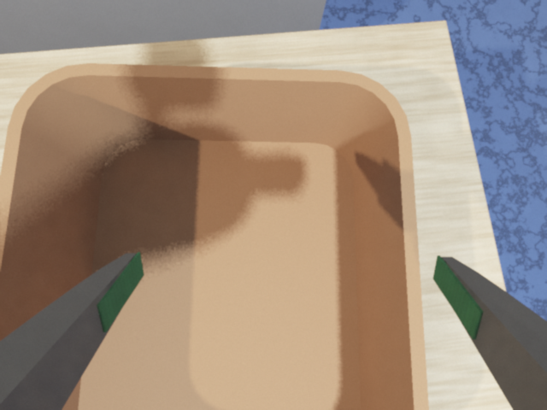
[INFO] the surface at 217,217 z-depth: 0.24 m
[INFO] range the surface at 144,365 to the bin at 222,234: 0.10 m
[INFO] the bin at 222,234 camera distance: 0.24 m
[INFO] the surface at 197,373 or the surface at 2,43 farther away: The surface at 2,43
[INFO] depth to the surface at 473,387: 0.23 m
